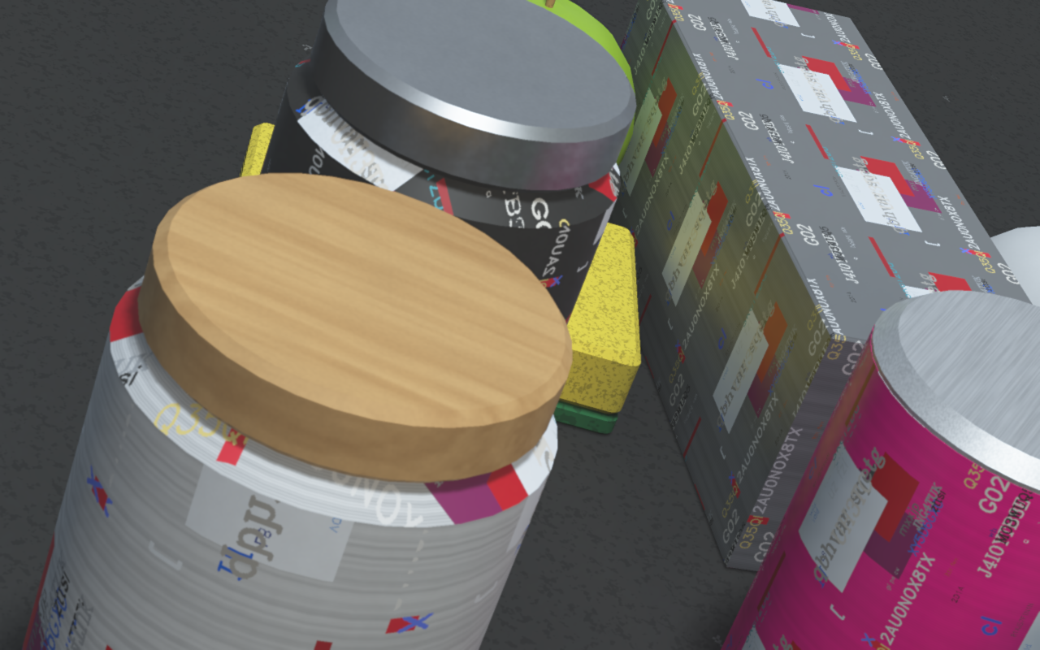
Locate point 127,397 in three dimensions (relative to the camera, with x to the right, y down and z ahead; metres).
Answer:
(-0.065, 0.012, 0.390)

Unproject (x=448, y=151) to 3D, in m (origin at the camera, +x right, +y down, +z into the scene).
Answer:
(-0.014, -0.033, 0.454)

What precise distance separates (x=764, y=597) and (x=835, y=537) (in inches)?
1.21

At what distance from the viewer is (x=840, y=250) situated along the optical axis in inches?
23.41

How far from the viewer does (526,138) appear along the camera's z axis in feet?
1.487

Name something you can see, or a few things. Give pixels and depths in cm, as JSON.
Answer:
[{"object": "jar", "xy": [307, 431], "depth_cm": 37.5}]

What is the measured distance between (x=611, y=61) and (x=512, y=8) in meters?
0.025

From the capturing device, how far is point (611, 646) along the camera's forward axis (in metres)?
0.550

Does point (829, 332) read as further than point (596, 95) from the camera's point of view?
Yes

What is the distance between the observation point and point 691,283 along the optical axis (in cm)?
64.2

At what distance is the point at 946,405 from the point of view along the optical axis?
18.29 inches

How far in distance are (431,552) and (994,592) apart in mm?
136

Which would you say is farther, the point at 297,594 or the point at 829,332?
the point at 829,332

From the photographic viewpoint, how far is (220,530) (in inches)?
15.11

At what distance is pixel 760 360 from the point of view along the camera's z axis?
59.2cm

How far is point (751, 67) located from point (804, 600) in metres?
0.223

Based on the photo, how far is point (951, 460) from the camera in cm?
46.1

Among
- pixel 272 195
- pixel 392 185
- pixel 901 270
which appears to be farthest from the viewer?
pixel 901 270
